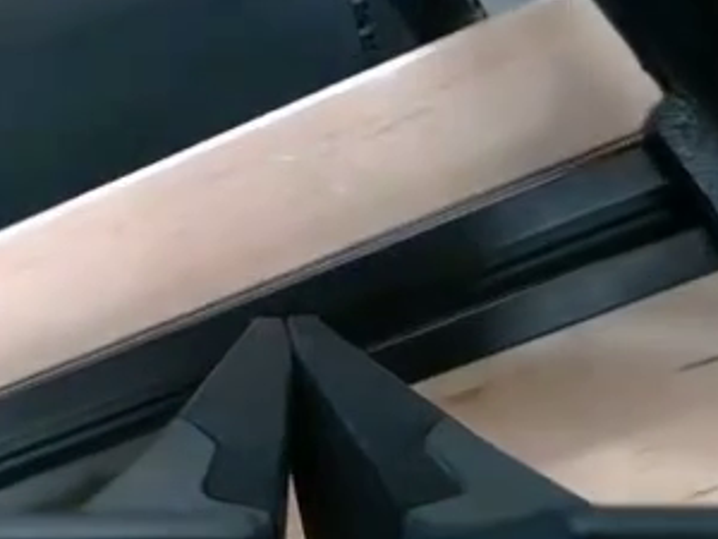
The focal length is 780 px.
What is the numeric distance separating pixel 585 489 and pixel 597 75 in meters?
0.066

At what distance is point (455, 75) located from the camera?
123mm

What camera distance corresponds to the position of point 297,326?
0.102 m

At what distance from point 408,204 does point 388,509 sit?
0.067 meters

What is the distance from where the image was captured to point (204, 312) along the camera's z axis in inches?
4.52

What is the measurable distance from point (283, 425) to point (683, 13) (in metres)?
0.066

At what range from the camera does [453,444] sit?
7.2 cm

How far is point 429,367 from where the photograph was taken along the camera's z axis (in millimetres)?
113

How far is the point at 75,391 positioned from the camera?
0.112 m

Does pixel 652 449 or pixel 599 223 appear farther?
pixel 652 449

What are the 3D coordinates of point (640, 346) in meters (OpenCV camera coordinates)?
(0.043, 0.012, 0.133)

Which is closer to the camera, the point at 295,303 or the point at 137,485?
the point at 137,485

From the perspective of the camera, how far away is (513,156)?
0.125 m

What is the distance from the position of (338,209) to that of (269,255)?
0.52 inches

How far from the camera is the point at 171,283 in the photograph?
0.126 meters

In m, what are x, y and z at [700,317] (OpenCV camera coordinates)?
(0.052, 0.007, 0.133)

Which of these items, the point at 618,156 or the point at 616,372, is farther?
the point at 616,372

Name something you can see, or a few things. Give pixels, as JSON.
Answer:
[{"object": "black frame rail", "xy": [156, 413]}]
